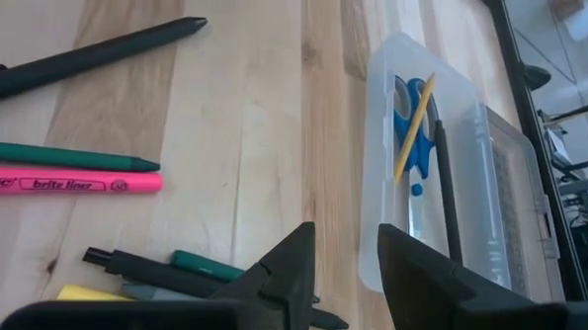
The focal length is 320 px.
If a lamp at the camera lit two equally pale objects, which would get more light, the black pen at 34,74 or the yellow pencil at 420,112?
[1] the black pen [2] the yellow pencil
[1] the black pen
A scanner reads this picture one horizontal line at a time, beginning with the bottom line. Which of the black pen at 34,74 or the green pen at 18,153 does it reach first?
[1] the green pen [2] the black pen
[1] the green pen
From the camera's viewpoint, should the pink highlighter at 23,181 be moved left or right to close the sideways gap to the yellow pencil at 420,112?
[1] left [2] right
[2] right
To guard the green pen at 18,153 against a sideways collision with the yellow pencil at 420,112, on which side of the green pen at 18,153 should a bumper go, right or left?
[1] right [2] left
[1] right
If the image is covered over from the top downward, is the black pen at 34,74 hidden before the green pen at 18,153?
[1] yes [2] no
[1] yes
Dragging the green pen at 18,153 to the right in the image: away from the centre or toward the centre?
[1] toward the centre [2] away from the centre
[1] toward the centre
